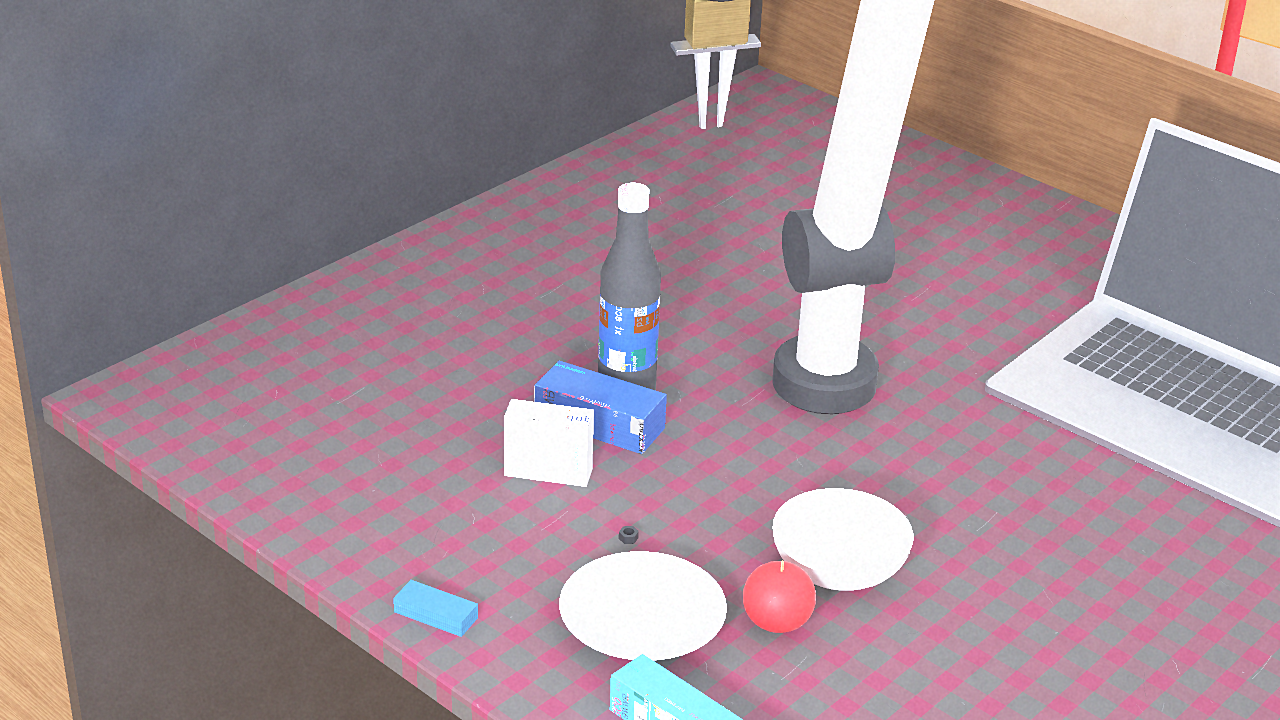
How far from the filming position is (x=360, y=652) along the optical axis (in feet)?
8.683

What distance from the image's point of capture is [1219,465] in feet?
6.673

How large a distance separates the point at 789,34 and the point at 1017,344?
2.214ft

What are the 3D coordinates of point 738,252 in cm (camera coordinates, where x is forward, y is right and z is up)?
(236.8, 11.2, 12.2)

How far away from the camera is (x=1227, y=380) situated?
2158 mm

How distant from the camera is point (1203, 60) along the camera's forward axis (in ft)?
15.706

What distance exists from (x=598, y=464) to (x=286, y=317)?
41.9 centimetres

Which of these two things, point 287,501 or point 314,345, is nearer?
point 287,501

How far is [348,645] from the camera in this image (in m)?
2.622

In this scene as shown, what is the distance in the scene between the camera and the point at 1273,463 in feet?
6.692

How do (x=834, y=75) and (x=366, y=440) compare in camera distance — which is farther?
(x=834, y=75)

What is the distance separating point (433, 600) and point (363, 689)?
907 mm

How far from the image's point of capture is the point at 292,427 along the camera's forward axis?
2056 mm

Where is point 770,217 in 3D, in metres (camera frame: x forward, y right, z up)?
(2.437, 0.153, 0.167)

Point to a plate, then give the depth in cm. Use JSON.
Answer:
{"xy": [642, 605], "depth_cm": 184.2}

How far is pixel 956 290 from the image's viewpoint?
2.314 metres

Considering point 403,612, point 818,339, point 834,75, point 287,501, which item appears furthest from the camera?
point 834,75

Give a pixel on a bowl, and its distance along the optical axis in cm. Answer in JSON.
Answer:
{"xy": [843, 537], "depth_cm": 193.0}

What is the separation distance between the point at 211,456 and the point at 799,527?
1.877 feet
